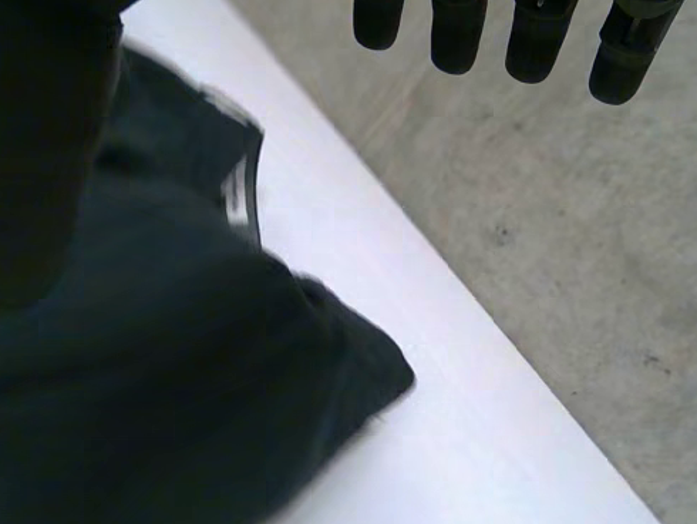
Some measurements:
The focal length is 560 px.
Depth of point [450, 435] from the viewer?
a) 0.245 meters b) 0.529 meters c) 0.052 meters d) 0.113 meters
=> b
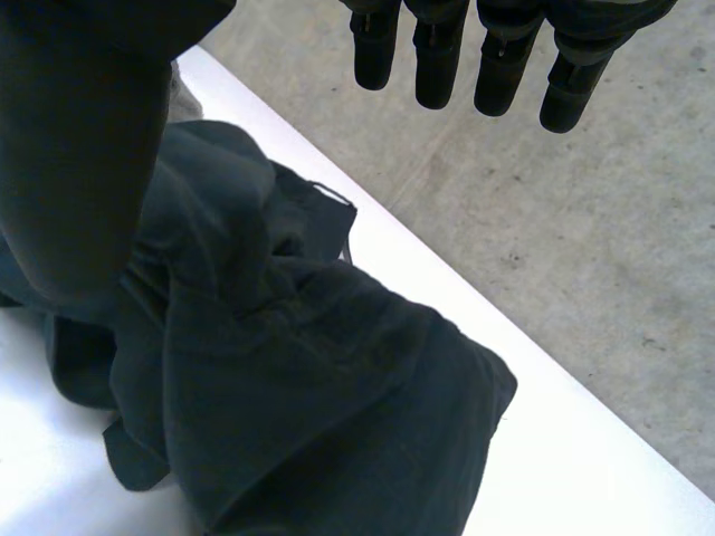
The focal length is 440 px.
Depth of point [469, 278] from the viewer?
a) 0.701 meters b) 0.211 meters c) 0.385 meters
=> a
